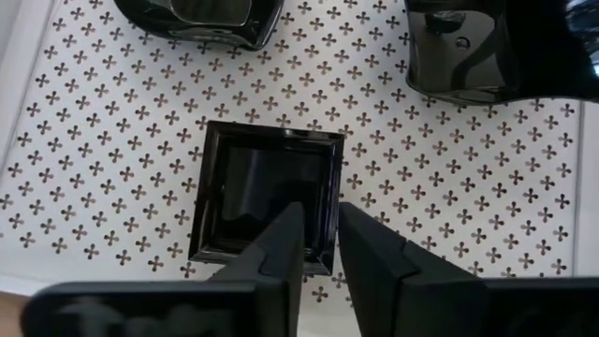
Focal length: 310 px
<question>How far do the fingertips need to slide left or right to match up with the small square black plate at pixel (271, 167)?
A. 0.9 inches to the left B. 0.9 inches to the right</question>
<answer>A.</answer>
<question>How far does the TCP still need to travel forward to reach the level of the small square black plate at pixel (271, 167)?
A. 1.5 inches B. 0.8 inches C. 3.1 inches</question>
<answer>A.</answer>
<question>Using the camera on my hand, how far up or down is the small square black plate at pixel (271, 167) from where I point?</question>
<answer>0.2 inches up</answer>
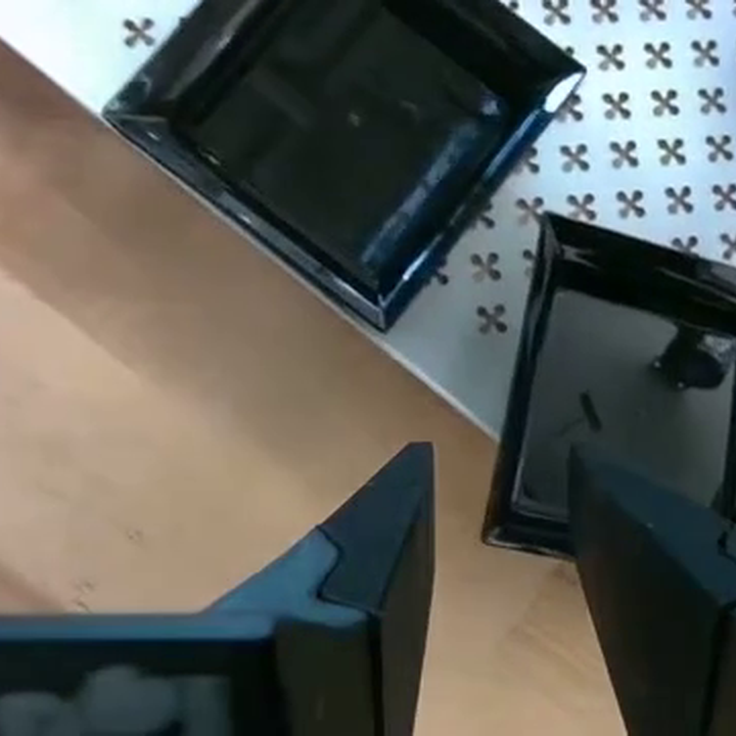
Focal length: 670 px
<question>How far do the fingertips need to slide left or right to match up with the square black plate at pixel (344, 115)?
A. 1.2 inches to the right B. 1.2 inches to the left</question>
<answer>B.</answer>
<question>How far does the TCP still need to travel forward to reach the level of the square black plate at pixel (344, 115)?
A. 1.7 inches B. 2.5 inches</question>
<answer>A.</answer>
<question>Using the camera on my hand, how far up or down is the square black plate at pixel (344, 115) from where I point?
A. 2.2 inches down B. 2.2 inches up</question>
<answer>B.</answer>
